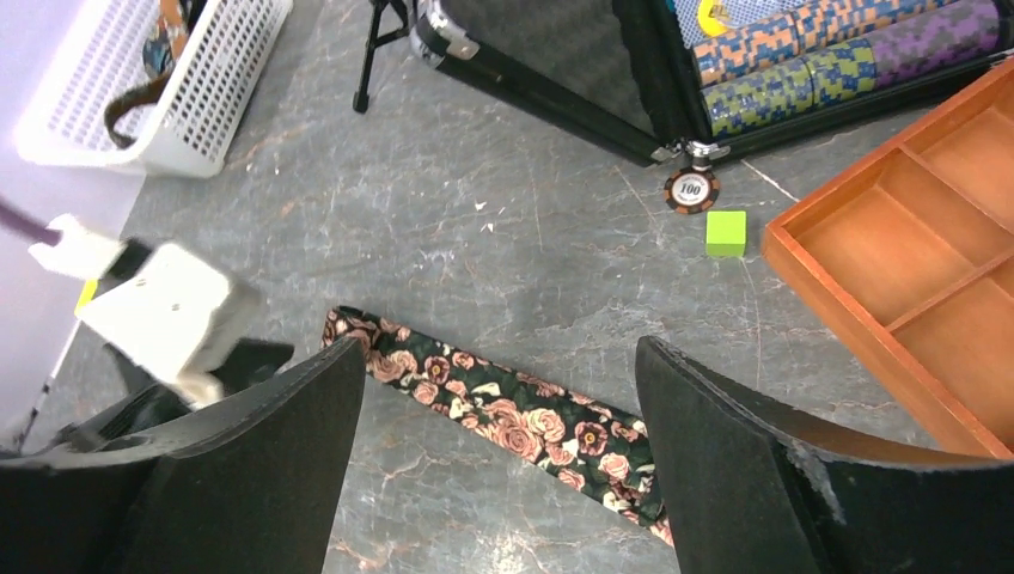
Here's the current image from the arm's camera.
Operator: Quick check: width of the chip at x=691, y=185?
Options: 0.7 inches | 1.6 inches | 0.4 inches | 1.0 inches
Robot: 1.6 inches
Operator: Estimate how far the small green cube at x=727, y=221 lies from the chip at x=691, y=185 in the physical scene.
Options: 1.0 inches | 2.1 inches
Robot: 2.1 inches
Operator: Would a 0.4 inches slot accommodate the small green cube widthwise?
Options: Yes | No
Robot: No
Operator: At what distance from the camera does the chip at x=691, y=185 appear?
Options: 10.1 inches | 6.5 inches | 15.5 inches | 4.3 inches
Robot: 15.5 inches
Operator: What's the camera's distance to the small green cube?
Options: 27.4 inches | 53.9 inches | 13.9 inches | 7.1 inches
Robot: 13.9 inches
